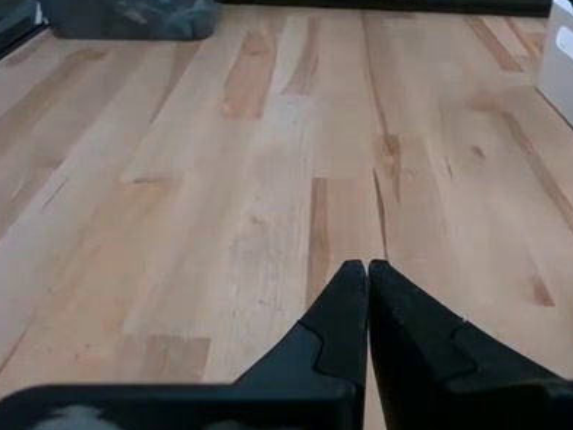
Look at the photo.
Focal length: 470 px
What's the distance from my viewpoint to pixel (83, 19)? The camera is 52.9 cm from pixel (83, 19).
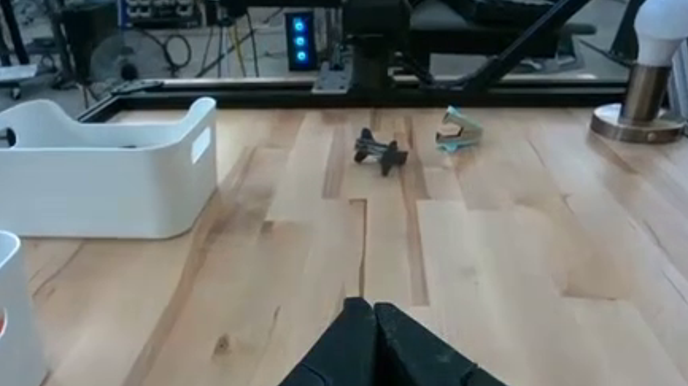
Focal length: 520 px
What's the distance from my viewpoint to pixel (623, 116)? The camera is 66.9 cm from pixel (623, 116).
